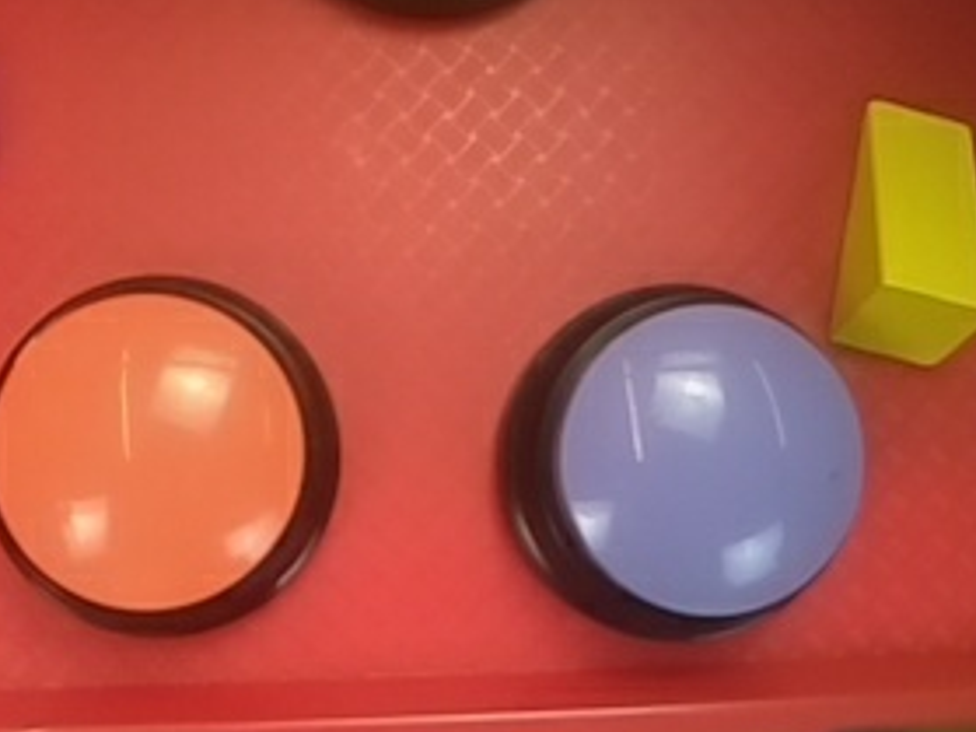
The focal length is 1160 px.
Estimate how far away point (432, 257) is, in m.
0.289
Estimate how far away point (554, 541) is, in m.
0.270
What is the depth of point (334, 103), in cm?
29.1
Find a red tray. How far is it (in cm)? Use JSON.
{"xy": [435, 684], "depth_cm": 28.4}
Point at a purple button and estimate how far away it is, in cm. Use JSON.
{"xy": [687, 453], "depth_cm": 25.7}
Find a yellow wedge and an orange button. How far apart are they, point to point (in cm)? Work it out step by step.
Yellow wedge: pixel (918, 229), depth ≈ 27.5 cm
Orange button: pixel (155, 446), depth ≈ 25.1 cm
Offset across the image ≈ 18.8 cm
Depth offset = 27.5 - 25.1 = 2.4 cm
Straight-line distance = √(offset across the image² + depth offset²) = √(18.8² + 2.4²) = 19.0 cm
